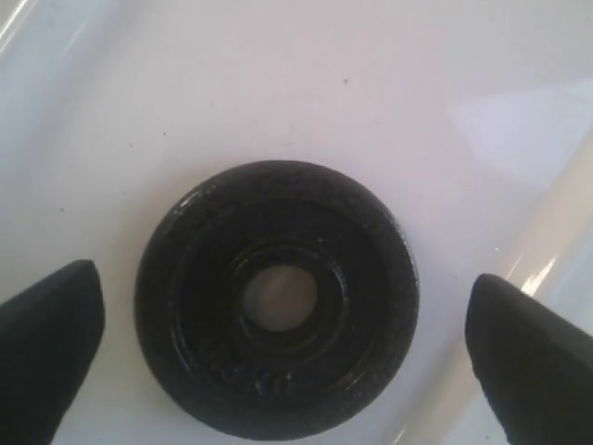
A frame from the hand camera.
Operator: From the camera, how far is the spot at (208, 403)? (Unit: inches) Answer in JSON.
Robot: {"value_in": 5.3}
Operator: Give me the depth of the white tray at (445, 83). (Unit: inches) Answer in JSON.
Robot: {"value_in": 6.2}
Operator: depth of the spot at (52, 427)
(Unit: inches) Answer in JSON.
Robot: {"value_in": 3.9}
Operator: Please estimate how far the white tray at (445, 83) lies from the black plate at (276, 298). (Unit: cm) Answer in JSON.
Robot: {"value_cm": 9.2}
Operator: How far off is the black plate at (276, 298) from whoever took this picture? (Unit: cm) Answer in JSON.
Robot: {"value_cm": 14.9}
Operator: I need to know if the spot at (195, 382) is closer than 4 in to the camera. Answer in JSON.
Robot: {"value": false}
